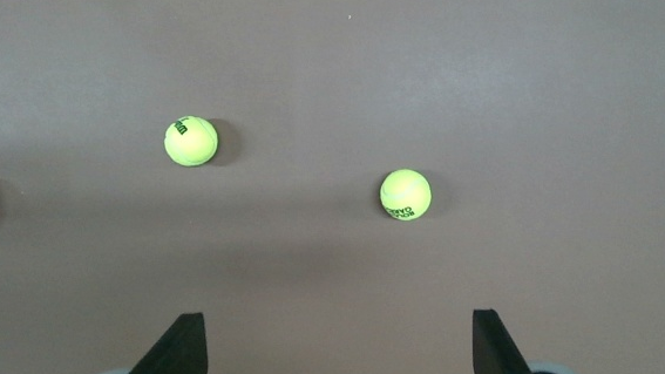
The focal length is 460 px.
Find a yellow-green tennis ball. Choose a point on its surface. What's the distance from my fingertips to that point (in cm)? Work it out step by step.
Where the fingertips would meet: at (340, 319), depth ≈ 16.4 cm
Yellow-green tennis ball: at (191, 141), depth ≈ 59.0 cm
Forward = object depth − fingertip depth = 59.0 − 16.4 = 42.6 cm
Right of the fingertips ≈ -22.2 cm
Down from the fingertips ≈ -7.7 cm
Distance = √(forward² + right² + down²) = √(42.6² + (-22.2)² + (-7.7)²) = 48.7 cm
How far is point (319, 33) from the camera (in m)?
0.64
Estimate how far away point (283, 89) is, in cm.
64.5
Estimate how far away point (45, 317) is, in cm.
67.4
